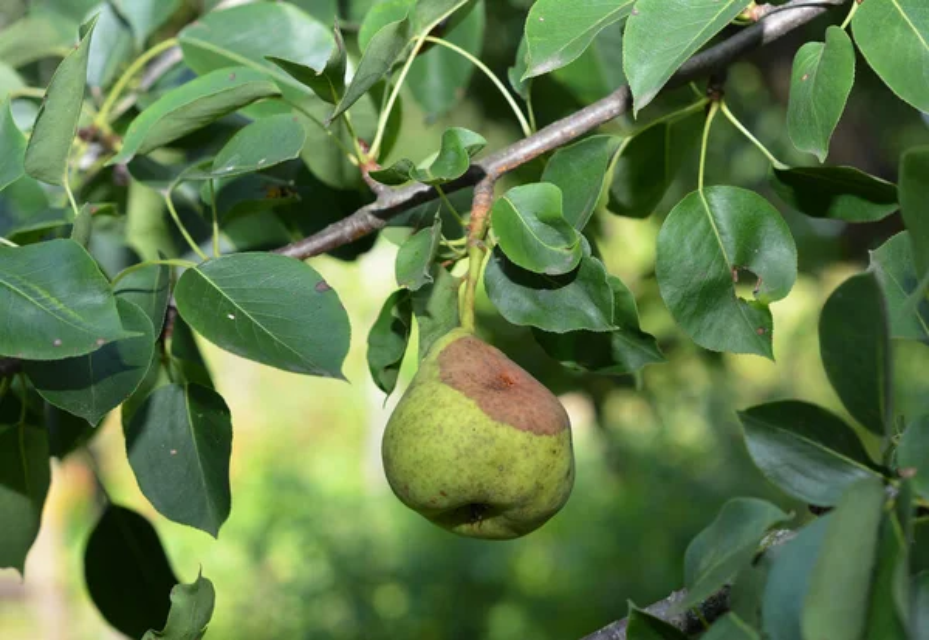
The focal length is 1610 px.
Prompt: Please determine how far apart the green leaf at pixel [267, 312] and the green pear at pixel [479, 443] are. Report lengths in centimetres. Round it. Number only.
Response: 9

Prompt: Please determine how far apart the pear stem at pixel [477, 247] and pixel [869, 318] are. Report lengths in centimetres. Round it. Number only.
Response: 16

Prompt: Please determine how far apart pixel [0, 273] and pixel [195, 41] are. Report lengths in centimetres. Round it. Number only.
Response: 24

Prompt: From this vantage point, how far off is the pear stem at pixel [477, 247]? Report lengths in centimetres. Round it. Number only.
Response: 56

Prompt: whats closer to the camera pixel [0, 273] or pixel [195, 41]
Response: pixel [0, 273]

Prompt: the depth at the green leaf at pixel [267, 312]? Report lengths in centimetres. Round it. Number only.
Response: 55

Prompt: Can you tell me which is farther away, the green pear at pixel [479, 443] or pixel [869, 318]?
Response: green pear at pixel [479, 443]

Prompt: Quick one: depth of pixel [473, 399]? Report lengths in centimetres. Round it. Number only.
Response: 52

